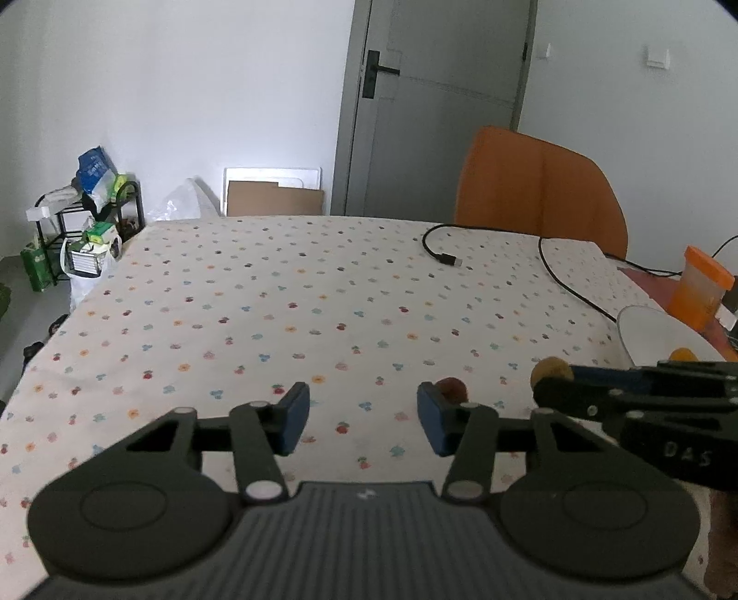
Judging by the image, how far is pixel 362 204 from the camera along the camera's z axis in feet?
5.314

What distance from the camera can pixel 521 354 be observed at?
0.253m

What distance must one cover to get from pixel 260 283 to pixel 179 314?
0.257ft

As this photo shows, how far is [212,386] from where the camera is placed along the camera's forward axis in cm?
19.3

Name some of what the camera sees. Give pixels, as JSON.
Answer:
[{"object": "red fruit", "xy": [452, 389]}]

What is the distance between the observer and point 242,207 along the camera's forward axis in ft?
4.819

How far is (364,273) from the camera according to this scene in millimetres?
325

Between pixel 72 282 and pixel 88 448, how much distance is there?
1.552m

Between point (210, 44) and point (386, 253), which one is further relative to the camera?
point (210, 44)

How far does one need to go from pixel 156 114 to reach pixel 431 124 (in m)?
1.303

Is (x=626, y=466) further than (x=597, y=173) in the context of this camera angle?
No

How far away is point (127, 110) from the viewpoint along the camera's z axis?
112.7 centimetres

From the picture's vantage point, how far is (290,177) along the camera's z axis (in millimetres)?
1484

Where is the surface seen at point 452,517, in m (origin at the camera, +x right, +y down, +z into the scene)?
(0.015, 0.036, 0.051)

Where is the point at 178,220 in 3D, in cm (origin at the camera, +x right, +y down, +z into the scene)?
(-24.9, -11.7, 39.4)

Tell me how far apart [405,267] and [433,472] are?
220mm

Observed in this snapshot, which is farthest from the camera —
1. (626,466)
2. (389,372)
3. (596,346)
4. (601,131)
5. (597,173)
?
(601,131)

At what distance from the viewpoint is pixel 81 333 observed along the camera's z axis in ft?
0.664
